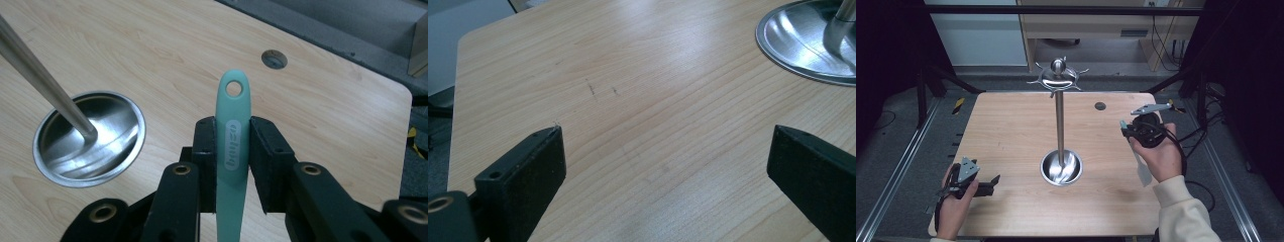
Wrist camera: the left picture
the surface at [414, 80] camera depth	125.7 centimetres
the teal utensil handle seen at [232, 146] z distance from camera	10.1 centimetres
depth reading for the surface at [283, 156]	7.3 centimetres
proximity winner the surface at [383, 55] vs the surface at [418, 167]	the surface at [418, 167]
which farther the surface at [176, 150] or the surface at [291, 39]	the surface at [291, 39]
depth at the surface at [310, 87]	38.5 centimetres
